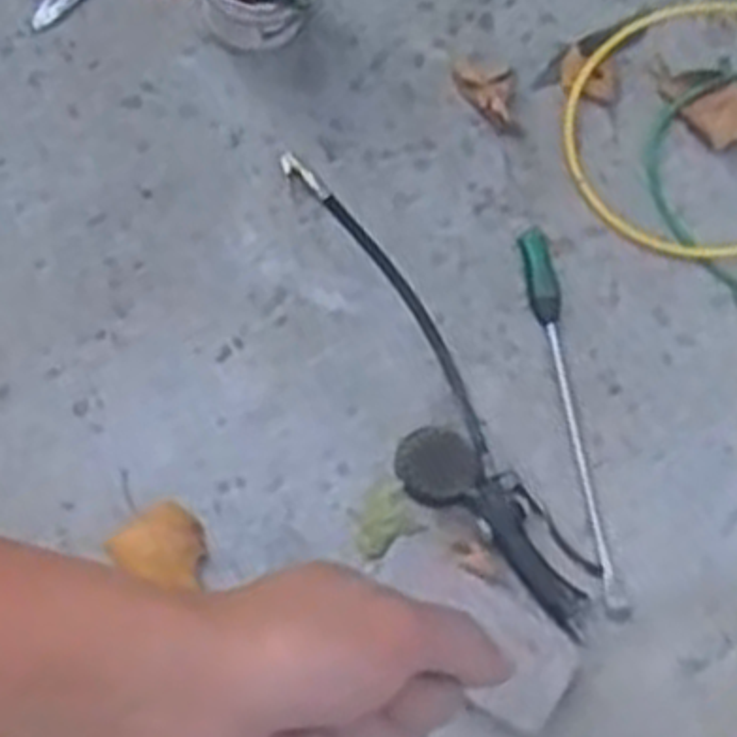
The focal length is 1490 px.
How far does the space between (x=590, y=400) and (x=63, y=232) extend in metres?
0.524

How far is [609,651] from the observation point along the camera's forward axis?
4.567ft

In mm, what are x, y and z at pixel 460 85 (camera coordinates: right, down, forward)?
(89, -274, 1448)

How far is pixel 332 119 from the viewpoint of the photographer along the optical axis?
145.1cm

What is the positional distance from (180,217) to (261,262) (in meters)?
0.089

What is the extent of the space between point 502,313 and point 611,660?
331mm

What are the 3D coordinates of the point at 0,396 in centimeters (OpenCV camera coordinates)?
(-34.6, 2.7, 138.0)

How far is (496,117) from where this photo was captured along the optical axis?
143.6 cm

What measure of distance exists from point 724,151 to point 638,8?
0.545ft

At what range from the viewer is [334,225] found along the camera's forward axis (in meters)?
1.436

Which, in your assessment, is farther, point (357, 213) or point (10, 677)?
point (357, 213)

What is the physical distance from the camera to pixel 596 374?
1437 mm

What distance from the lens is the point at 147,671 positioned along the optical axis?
411 mm

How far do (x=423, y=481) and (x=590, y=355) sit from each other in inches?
7.98

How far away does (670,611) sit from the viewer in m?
1.407

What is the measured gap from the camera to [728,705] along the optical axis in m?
1.398

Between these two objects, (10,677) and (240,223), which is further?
(240,223)

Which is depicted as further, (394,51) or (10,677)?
(394,51)

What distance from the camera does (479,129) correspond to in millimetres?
1462

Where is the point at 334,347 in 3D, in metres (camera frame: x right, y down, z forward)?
(-0.033, -0.020, 1.421)

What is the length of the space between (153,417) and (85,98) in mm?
315
